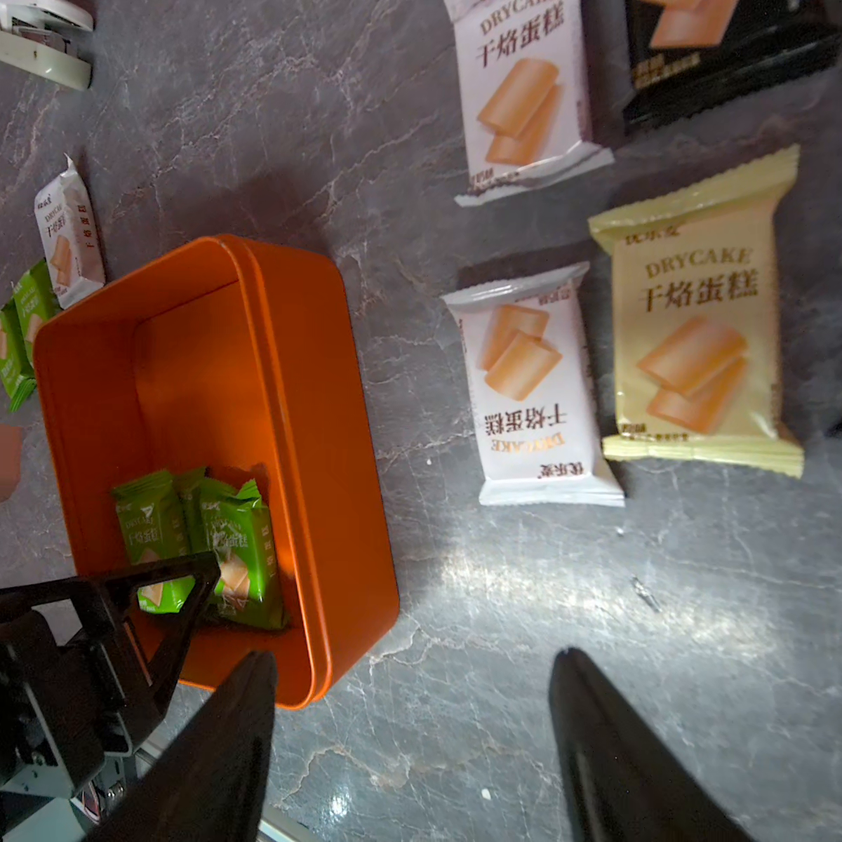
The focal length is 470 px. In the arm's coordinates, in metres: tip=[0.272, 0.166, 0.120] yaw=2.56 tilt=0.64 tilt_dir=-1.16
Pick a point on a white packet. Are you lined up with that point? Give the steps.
White packet: at (520, 323)
Going straight down, the gripper lands at: (559, 517)
Gap right in the image ≈ -0.013 m
Gap up in the image ≈ 0.072 m
Image right, in the arm's axes = (cos(yaw), sin(yaw)) = (cos(2.56), sin(2.56)) = (-0.836, 0.549)
Image up, in the arm's axes = (-sin(yaw), cos(yaw)) = (-0.549, -0.836)
Move = gap right × image right + gap up × image up = -0.013 × (-0.836, 0.549) + 0.072 × (-0.549, -0.836) = (-0.029, -0.067) m
Target = tip + move = (0.272, 0.166) + (-0.029, -0.067) = (0.243, 0.099) m
Length of the move = √((-0.029)² + (-0.067)²) = 0.073 m
Lined up (within 0.02 m)? 0.073 ≥ 0.02, so no
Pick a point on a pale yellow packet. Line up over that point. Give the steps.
Pale yellow packet: at (689, 243)
Going straight down, the gripper lands at: (559, 517)
Gap right in the image ≈ 0.039 m
Gap up in the image ≈ 0.093 m
Image right, in the arm's axes = (cos(yaw), sin(yaw)) = (cos(2.56), sin(2.56)) = (-0.836, 0.549)
Image up, in the arm's axes = (-sin(yaw), cos(yaw)) = (-0.549, -0.836)
Move = gap right × image right + gap up × image up = 0.039 × (-0.836, 0.549) + 0.093 × (-0.549, -0.836) = (-0.084, -0.056) m
Target = tip + move = (0.272, 0.166) + (-0.084, -0.056) = (0.188, 0.110) m
Length of the move = √((-0.084)² + (-0.056)²) = 0.101 m
Lined up before moving (within 0.02 m)? 0.101 ≥ 0.02, so no
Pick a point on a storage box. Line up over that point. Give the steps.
Storage box: at (202, 363)
Going straight down, the gripper lands at: (559, 517)
Gap right in the image ≈ -0.213 m
Gap up in the image ≈ 0.053 m
Image right, in the arm's axes = (cos(yaw), sin(yaw)) = (cos(2.56), sin(2.56)) = (-0.836, 0.549)
Image up, in the arm's axes = (-sin(yaw), cos(yaw)) = (-0.549, -0.836)
Move = gap right × image right + gap up × image up = -0.213 × (-0.836, 0.549) + 0.053 × (-0.549, -0.836) = (0.149, -0.161) m
Target = tip + move = (0.272, 0.166) + (0.149, -0.161) = (0.421, 0.005) m
Length of the move = √(0.149² + (-0.161)²) = 0.219 m
Lined up before moving (within 0.02 m)? 0.219 ≥ 0.02, so no
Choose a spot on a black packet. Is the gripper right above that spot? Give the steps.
Black packet: at (712, 50)
Going straight down, the gripper lands at: (559, 517)
Gap right in the image ≈ 0.042 m
Gap up in the image ≈ 0.142 m
Image right, in the arm's axes = (cos(yaw), sin(yaw)) = (cos(2.56), sin(2.56)) = (-0.836, 0.549)
Image up, in the arm's axes = (-sin(yaw), cos(yaw)) = (-0.549, -0.836)
Move = gap right × image right + gap up × image up = 0.042 × (-0.836, 0.549) + 0.142 × (-0.549, -0.836) = (-0.113, -0.096) m
Target = tip + move = (0.272, 0.166) + (-0.113, -0.096) = (0.159, 0.070) m
Length of the move = √((-0.113)² + (-0.096)²) = 0.148 m
Lined up (within 0.02 m)? 0.148 ≥ 0.02, so no
